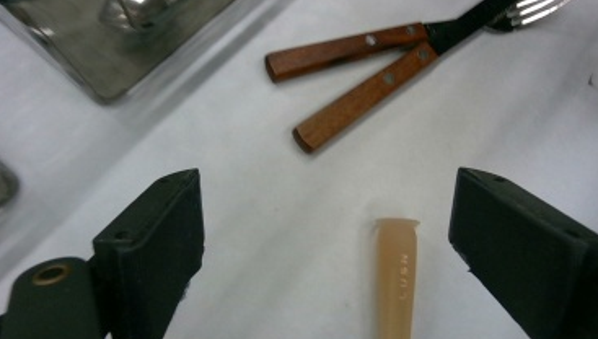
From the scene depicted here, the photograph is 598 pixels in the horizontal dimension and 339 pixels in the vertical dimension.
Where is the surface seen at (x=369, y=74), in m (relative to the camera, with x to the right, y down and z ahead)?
(0.041, -0.056, 0.205)

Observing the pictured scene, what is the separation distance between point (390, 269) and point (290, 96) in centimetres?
10.3

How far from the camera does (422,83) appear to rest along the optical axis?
0.680 ft

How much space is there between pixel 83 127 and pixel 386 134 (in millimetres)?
159

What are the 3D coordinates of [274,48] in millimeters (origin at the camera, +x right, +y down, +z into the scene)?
(-14, -70, 203)

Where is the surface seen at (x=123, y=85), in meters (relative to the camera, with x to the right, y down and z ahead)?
(-0.089, -0.043, 0.177)

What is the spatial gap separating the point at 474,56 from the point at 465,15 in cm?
2.5

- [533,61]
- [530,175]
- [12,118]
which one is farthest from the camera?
[533,61]

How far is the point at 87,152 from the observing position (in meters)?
0.17

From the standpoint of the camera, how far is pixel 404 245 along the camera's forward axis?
161 mm

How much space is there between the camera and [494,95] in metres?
0.21

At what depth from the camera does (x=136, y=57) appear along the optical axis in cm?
17.1

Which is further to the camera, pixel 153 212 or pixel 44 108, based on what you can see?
pixel 44 108

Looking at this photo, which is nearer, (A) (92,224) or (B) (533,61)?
(A) (92,224)

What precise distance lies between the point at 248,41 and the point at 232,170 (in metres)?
0.08

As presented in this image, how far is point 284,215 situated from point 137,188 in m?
0.07

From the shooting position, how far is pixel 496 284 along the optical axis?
0.08 meters

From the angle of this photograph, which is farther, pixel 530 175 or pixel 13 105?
pixel 530 175

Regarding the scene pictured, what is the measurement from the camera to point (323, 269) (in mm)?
170

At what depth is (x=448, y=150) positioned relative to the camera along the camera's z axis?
19.6cm

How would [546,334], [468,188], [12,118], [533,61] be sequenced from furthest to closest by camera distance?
[533,61] > [12,118] > [468,188] > [546,334]

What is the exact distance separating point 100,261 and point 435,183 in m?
0.17

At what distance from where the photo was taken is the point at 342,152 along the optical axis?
0.620 ft
